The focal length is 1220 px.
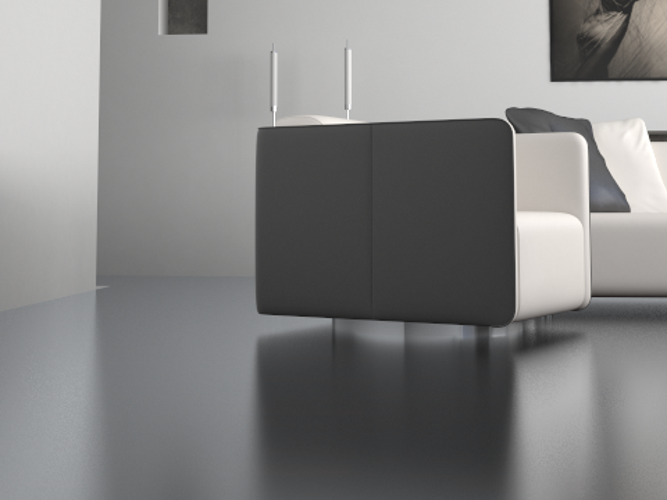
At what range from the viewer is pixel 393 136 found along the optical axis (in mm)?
3780

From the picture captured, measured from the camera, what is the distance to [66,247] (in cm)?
555

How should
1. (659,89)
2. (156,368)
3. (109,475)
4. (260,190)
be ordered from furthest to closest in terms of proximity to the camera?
(659,89) > (260,190) > (156,368) > (109,475)

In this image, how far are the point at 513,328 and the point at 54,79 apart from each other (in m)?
2.44

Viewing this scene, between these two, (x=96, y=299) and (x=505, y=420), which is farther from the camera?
(x=96, y=299)

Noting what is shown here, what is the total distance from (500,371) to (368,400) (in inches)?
23.0

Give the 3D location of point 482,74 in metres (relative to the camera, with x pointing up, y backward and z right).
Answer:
(1.06, -7.32, 0.90)

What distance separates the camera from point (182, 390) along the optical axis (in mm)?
2626

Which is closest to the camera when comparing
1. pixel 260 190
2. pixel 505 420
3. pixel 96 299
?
pixel 505 420

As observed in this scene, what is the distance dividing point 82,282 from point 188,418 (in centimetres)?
369

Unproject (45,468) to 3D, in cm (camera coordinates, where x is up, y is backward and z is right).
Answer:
(-32, -182, -42)

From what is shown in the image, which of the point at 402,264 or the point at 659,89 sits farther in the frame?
the point at 659,89

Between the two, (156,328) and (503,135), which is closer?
(503,135)

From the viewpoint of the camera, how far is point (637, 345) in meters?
3.63

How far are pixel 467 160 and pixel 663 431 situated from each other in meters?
1.58

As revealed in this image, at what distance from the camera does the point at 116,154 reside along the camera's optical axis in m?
7.49

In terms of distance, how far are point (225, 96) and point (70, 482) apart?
5.84 m

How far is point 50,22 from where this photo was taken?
5.22 metres

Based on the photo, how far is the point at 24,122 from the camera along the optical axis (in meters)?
4.90

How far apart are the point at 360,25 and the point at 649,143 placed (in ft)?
7.96

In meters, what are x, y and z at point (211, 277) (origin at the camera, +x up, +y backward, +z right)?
(-0.16, -7.37, -0.73)

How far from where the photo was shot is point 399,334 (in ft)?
12.7

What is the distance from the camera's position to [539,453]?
6.51 feet
